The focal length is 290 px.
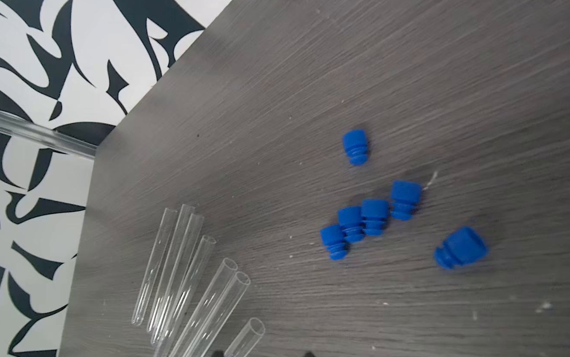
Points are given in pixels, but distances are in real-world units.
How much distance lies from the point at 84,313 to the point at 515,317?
666 millimetres

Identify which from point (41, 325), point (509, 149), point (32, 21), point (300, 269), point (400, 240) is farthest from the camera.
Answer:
point (41, 325)

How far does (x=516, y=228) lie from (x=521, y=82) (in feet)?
0.235

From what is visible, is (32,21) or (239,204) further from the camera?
(32,21)

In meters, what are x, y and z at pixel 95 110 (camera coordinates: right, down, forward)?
(-0.436, -0.144, 0.655)

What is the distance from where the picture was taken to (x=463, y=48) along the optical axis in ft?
0.609

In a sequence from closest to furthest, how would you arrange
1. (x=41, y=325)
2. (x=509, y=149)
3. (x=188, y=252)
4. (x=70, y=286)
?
1. (x=509, y=149)
2. (x=188, y=252)
3. (x=41, y=325)
4. (x=70, y=286)

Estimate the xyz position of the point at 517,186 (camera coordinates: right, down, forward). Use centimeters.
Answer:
(11.4, 0.4, 14.7)

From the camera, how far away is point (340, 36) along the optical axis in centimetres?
26.1

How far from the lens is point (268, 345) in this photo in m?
0.220

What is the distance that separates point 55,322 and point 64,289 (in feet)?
0.226

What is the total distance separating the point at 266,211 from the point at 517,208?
6.98 inches

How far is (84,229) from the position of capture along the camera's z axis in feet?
2.257

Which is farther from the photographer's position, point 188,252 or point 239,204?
point 188,252

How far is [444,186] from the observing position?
0.169 m

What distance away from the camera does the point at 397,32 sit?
222 mm

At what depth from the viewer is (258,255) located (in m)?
0.255

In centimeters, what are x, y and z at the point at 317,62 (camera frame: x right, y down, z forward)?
(2.8, -9.7, 27.2)

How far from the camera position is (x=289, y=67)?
29.9 centimetres

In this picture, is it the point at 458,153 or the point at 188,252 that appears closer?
the point at 458,153

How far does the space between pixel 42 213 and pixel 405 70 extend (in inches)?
32.13

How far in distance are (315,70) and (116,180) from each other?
0.513 metres

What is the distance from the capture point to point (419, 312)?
158 millimetres
